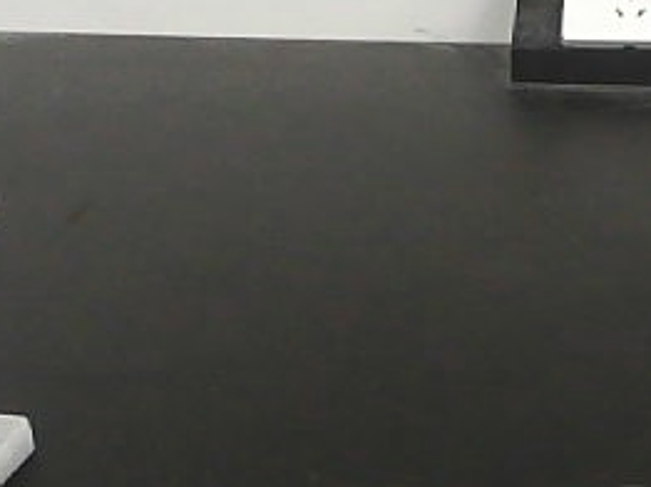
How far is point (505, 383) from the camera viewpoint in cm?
45.5

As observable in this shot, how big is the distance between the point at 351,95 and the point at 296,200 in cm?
16.2

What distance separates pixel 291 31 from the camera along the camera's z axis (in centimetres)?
89.9

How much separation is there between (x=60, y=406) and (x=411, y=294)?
150 millimetres

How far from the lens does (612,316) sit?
19.46 inches

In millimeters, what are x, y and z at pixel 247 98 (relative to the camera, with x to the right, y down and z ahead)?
(-48, -90, 777)

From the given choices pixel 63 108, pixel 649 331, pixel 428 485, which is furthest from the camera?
pixel 63 108

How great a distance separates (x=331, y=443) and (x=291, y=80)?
41.3cm

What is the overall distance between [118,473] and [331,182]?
0.256 metres

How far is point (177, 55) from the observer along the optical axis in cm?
86.7

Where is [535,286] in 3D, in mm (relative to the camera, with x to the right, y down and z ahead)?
(91, 19, 524)

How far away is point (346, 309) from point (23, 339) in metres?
0.129

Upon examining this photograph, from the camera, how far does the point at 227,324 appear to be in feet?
1.681

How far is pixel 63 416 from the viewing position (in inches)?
18.06

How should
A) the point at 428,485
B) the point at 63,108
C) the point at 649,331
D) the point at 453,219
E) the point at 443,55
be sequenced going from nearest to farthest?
the point at 428,485 < the point at 649,331 < the point at 453,219 < the point at 63,108 < the point at 443,55

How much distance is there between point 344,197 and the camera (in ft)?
2.059

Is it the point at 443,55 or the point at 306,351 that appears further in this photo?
the point at 443,55

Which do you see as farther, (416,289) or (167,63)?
(167,63)

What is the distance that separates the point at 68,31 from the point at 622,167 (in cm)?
47.1

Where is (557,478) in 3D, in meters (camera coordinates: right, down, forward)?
(0.077, 0.078, 0.401)

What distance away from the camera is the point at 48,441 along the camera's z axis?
444 millimetres

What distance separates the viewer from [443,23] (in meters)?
0.870

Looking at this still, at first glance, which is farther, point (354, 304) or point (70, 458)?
point (354, 304)
